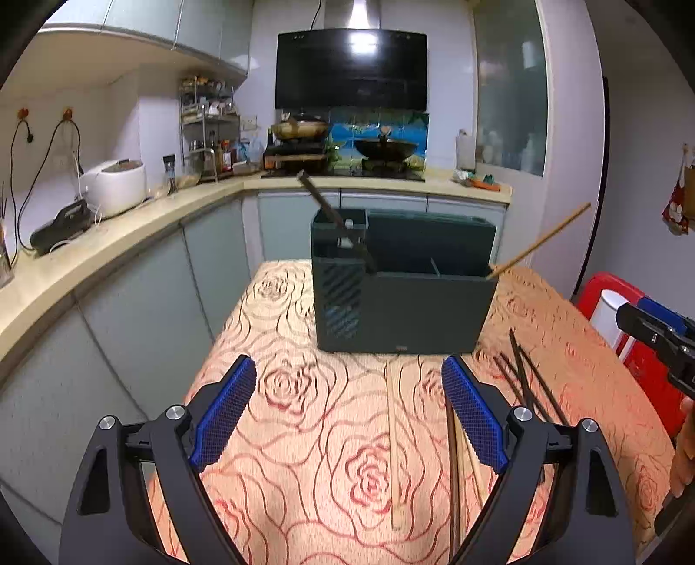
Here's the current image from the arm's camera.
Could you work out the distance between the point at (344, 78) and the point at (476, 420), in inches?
Approximately 62.2 in.
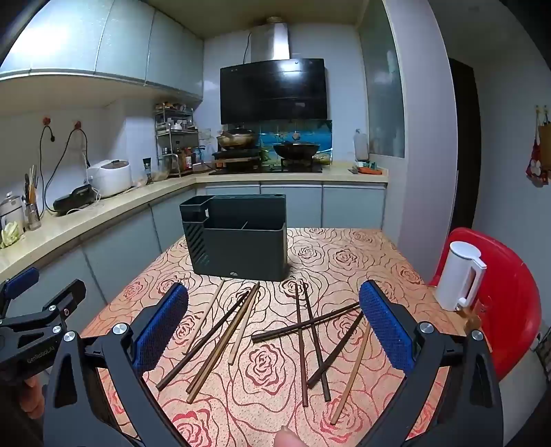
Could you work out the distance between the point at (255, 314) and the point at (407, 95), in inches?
Approximately 40.2 in.
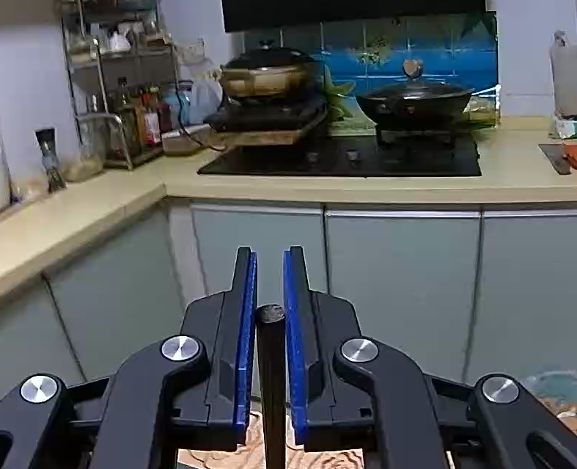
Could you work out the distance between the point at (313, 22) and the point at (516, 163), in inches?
Approximately 29.2 in.
